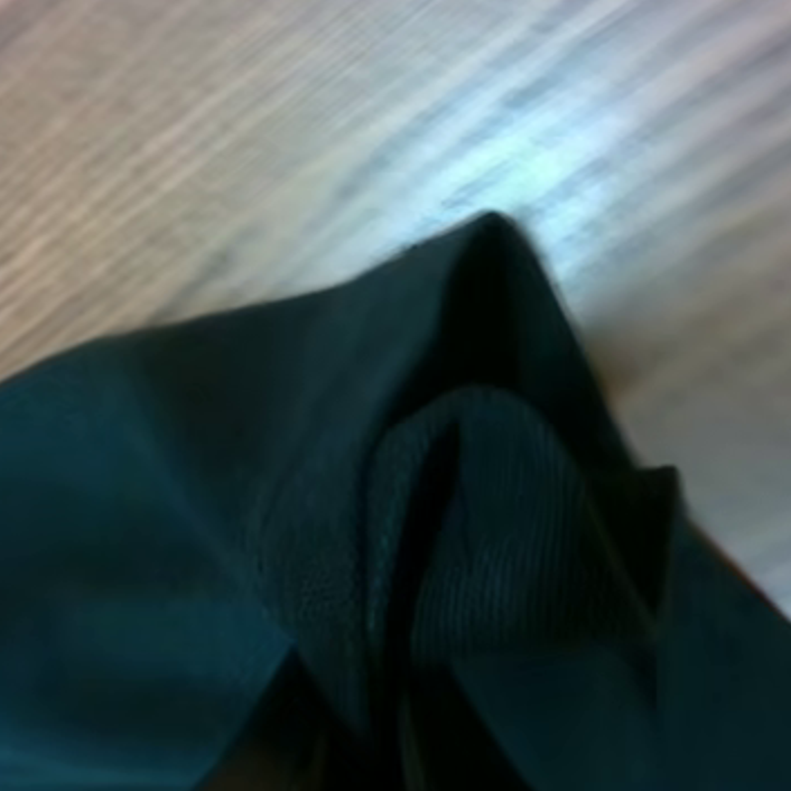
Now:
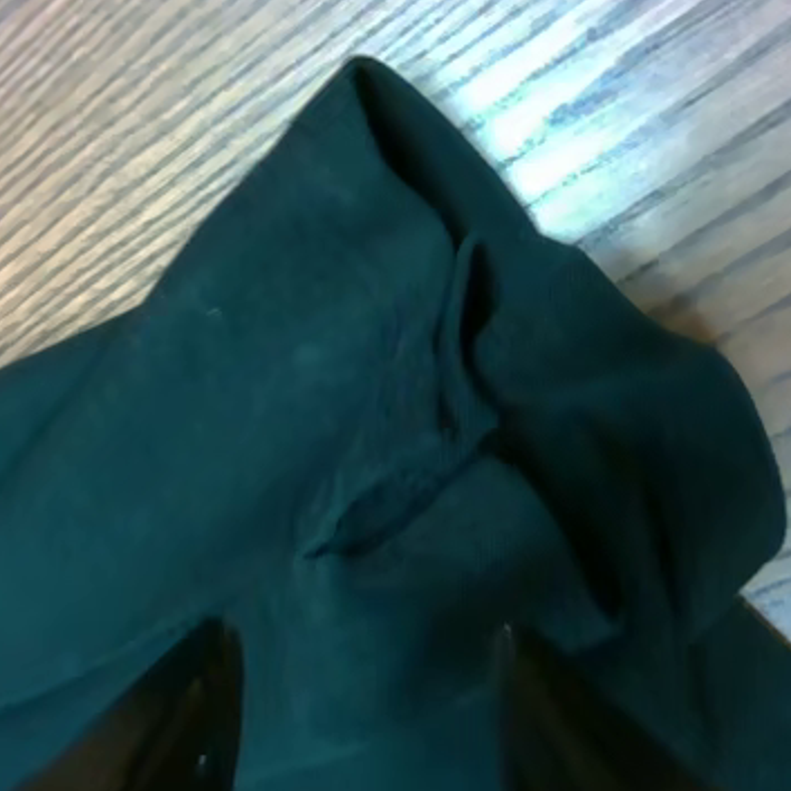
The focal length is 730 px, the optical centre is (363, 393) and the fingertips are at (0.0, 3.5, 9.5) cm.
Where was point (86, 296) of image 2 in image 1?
[110, 262]
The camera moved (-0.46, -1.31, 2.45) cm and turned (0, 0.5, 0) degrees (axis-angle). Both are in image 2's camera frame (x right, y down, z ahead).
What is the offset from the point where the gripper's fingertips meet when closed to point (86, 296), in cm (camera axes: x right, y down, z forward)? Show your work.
Same point in image 1: (110, 262)
Lens distortion: small
Without the rotation = (110, 262) rotated by (0, -0.5, 0) degrees = (103, 262)
Parallax in y = 262 - 296 = -34 px
Pixels from centre = 262 - 393 = -131 px
Depth = (focal length * move down - pixels from centre * move ahead) / parallax = (730 * (-1.31) - (-131) * 2.45) / (-34) = (-956.3 - (-320.95)) / (-34) = -635.35 / (-34) = 18.7 cm
Right of the camera = (x - centre x) * depth / focal length = (86 - 363) * 18.7 / 730 = -7.1 cm
Down from the camera = (y - centre y) * depth / focal length = (296 - 393) * 18.7 / 730 = -2.5 cm
Offset = (right, down, depth) - fingertips = (-7.1, -2.5, 18.7) - (0.0, 3.5, 9.5) = (-7.1, -6.0, 9.2) cm
Would the fingertips close on that exact spot? no
